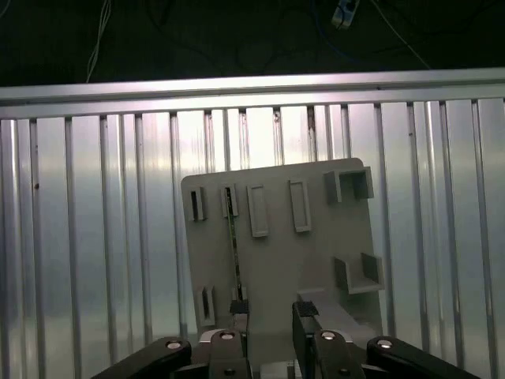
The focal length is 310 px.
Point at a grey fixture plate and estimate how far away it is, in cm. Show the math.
Pixel: (304, 234)
Endpoints: (191, 273), (372, 253)
Size in the image = √((372 − 191)² + (273 − 253)²) = 182 px
Actual size ≈ 20.4 cm
Distance from the camera = focal length × actual size ÷ size in the image = 310 × 20.4 ÷ 182 = 34.7 cm
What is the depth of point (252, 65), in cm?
117.5
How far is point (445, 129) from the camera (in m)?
0.371
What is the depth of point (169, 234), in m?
0.354
